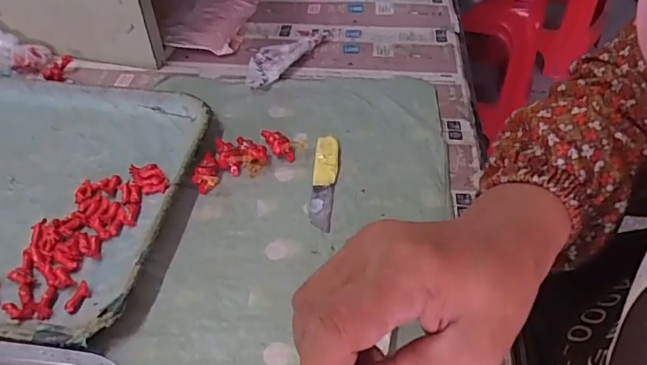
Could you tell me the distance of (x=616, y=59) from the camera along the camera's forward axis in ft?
1.122

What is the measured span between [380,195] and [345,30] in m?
0.273

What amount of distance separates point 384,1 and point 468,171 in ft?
1.027

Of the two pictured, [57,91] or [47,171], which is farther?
[57,91]

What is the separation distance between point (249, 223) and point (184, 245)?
0.053m

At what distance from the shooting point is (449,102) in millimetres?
502

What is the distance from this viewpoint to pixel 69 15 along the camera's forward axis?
0.513m

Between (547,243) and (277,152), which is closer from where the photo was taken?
(547,243)

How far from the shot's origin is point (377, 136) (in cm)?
46.3

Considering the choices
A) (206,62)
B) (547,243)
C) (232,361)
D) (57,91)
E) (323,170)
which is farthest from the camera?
(206,62)

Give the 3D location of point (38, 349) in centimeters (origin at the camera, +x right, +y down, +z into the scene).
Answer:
(-17.5, 10.3, 30.2)

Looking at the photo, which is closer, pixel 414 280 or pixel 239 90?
pixel 414 280

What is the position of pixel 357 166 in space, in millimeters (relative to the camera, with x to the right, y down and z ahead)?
(30, -14, 438)

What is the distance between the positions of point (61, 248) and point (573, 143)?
356 millimetres

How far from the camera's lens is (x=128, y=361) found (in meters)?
0.315

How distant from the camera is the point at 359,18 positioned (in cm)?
61.6

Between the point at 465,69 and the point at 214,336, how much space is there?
15.34 inches

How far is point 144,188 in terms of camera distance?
0.411 meters

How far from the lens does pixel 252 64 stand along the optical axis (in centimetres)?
54.0

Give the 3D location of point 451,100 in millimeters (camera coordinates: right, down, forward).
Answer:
(131, -85, 505)

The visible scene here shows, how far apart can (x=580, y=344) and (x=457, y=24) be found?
0.425 metres

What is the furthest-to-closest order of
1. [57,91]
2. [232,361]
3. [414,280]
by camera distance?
[57,91]
[232,361]
[414,280]

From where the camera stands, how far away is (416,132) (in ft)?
1.526
